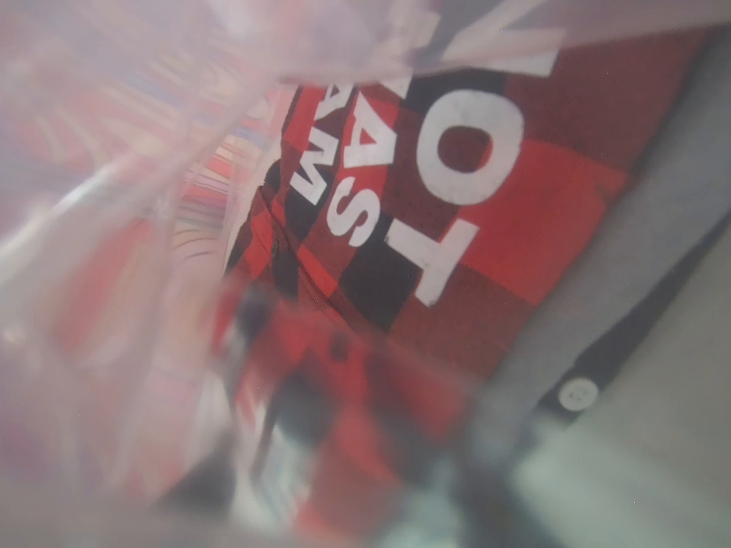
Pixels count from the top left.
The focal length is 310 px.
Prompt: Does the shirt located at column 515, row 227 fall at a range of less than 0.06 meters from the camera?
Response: no

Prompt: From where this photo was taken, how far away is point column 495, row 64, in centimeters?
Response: around 10.9 centimeters

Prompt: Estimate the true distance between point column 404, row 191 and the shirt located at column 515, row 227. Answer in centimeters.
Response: around 4.8 centimeters

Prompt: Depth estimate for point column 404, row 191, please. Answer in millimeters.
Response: around 134 millimeters

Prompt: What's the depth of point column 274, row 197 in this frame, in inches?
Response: around 8.8 inches

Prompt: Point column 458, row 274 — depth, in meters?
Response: around 0.115 meters

